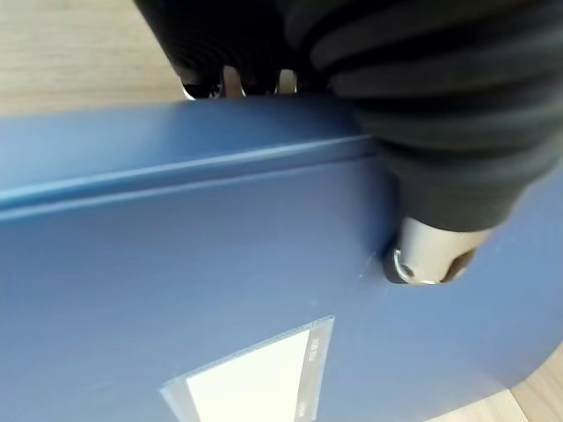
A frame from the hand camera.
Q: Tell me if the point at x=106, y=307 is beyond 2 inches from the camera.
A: yes
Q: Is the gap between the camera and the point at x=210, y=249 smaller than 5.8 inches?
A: yes
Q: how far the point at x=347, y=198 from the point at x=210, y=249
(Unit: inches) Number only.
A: 1.5
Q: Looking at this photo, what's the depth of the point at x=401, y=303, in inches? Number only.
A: 4.1
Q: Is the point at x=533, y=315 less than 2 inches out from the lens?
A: no
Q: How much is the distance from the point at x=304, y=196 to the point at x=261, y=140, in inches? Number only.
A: 0.7
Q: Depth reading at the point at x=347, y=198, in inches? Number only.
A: 2.8
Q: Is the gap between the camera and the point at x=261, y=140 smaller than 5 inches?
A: yes
